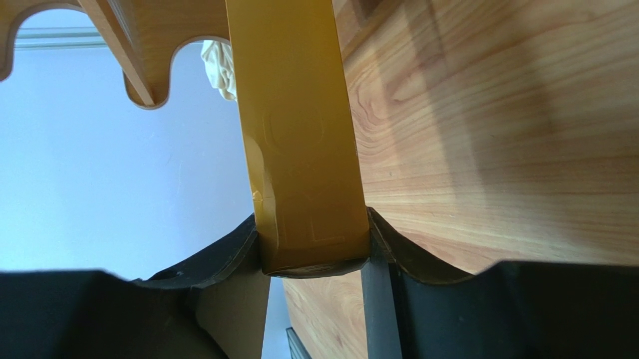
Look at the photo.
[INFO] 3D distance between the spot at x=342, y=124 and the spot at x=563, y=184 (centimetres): 7.9
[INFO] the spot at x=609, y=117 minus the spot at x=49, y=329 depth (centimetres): 6.2
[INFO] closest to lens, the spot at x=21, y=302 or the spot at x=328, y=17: spot at x=21, y=302
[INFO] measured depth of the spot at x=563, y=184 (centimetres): 10.9
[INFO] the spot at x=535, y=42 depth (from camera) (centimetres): 10.9
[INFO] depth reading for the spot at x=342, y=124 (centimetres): 11.3
